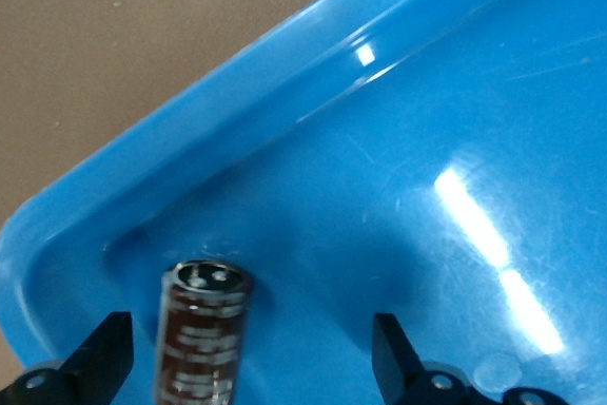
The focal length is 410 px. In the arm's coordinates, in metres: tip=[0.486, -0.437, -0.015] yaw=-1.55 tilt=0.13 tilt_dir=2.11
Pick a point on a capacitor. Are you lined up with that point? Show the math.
Capacitor: at (203, 340)
Where the gripper would land: (252, 335)
Offset right in the picture ~ -0.008 m
Offset up in the picture ~ 0.020 m
Picture right, in the arm's axes = (cos(yaw), sin(yaw)) = (cos(-1.55), sin(-1.55)) = (0.021, -1.000)
Picture up, in the arm's axes = (-sin(yaw), cos(yaw)) = (1.000, 0.021)
Move = offset right * picture right + offset up * picture up = -0.008 * (0.021, -1.000) + 0.020 * (1.000, 0.021) = (0.020, 0.008) m
New position = tip + move = (0.486, -0.437) + (0.020, 0.008) = (0.506, -0.429) m
Length of the move = sqrt(0.020**2 + 0.008**2) = 0.022 m
Lined up (within 0.02 m)? 0.022 >= 0.02, so no
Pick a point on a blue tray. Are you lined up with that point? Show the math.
Blue tray: at (433, 101)
Where the gripper would land: (252, 335)
Offset right in the picture ~ 0.065 m
Offset up in the picture ~ 0.091 m
Picture right, in the arm's axes = (cos(yaw), sin(yaw)) = (cos(-1.55), sin(-1.55)) = (0.021, -1.000)
Picture up, in the arm's axes = (-sin(yaw), cos(yaw)) = (1.000, 0.021)
Move = offset right * picture right + offset up * picture up = 0.065 * (0.021, -1.000) + 0.091 * (1.000, 0.021) = (0.092, -0.063) m
New position = tip + move = (0.486, -0.437) + (0.092, -0.063) = (0.578, -0.500) m
Length of the move = sqrt(0.092**2 + (-0.063)**2) = 0.112 m
Lined up (within 0.02 m)? 0.112 >= 0.02, so no
